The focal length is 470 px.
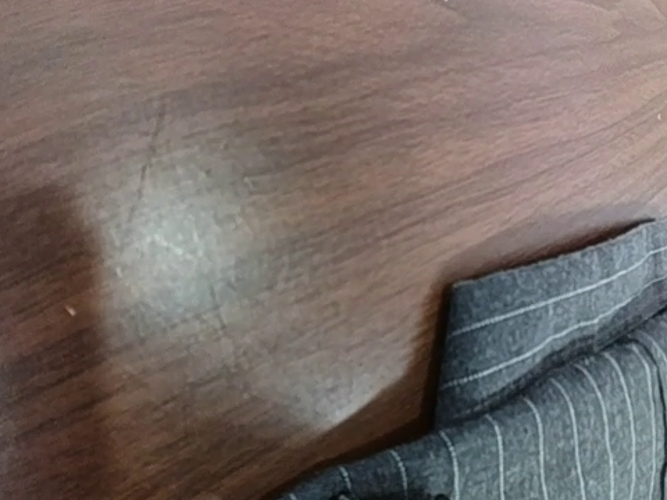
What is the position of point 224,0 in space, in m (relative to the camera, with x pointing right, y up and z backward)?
(-0.024, 0.053, -0.088)

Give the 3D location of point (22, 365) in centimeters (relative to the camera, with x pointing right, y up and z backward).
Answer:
(-5.4, -1.9, -6.8)

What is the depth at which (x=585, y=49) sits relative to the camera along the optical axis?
0.511 ft

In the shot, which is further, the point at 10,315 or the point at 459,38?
the point at 459,38

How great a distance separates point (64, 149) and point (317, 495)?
0.266 feet

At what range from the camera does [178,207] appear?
0.273ft

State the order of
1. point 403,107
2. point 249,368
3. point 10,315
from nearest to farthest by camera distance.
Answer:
point 10,315 < point 249,368 < point 403,107

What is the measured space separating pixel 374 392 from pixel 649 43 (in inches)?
9.20

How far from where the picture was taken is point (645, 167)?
0.17 m

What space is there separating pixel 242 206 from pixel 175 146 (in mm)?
17

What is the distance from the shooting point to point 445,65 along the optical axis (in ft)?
0.38

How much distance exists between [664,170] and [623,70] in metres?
0.06

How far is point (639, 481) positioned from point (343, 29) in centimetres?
15.7

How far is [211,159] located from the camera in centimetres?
8.6

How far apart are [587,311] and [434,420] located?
57mm

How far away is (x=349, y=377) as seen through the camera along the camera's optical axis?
98 millimetres

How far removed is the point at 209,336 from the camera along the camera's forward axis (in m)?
0.08

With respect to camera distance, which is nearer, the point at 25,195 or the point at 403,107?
the point at 25,195

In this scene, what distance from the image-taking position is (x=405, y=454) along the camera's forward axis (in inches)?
3.59

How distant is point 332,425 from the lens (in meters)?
0.10

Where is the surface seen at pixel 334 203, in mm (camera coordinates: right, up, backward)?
(0, 10, -99)

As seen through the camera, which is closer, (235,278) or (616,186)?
(235,278)

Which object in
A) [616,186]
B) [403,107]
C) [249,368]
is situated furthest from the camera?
[616,186]
